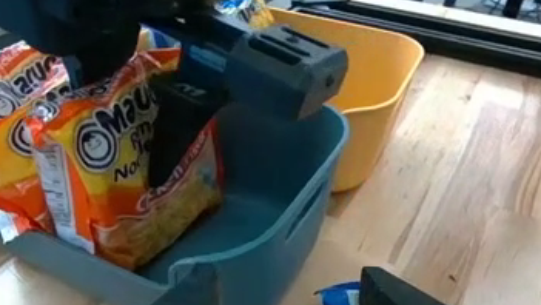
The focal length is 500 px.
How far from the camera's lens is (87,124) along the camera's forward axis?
0.221m

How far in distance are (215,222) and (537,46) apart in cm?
47.0

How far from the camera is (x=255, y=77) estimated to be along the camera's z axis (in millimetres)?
192

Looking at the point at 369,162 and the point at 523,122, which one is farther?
the point at 523,122

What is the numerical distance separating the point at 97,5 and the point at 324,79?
0.089 m

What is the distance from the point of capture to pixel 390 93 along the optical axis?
42.3 cm

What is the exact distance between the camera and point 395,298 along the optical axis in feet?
0.282

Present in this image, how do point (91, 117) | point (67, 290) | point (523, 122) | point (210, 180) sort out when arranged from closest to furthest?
point (91, 117) < point (67, 290) < point (210, 180) < point (523, 122)

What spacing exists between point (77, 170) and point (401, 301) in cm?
17.5

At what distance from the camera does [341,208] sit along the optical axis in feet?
1.164

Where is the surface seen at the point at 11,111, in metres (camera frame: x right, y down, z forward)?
(-0.130, -0.020, 0.249)

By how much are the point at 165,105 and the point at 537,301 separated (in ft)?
0.789

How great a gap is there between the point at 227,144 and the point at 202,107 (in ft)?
0.366

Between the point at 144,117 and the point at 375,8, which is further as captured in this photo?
the point at 375,8

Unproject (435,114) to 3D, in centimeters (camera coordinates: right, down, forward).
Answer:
(15.3, -3.4, 47.8)

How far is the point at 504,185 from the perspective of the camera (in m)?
0.389

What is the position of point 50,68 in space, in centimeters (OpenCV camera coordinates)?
(-12.3, -4.7, 27.9)

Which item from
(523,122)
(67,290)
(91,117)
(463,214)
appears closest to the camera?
(91,117)

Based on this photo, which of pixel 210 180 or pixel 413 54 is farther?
pixel 413 54

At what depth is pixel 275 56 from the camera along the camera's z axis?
196mm

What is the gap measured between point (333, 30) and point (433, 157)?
13.6cm

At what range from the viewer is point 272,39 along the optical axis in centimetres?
20.2

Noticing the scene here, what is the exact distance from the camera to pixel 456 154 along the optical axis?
0.422 metres
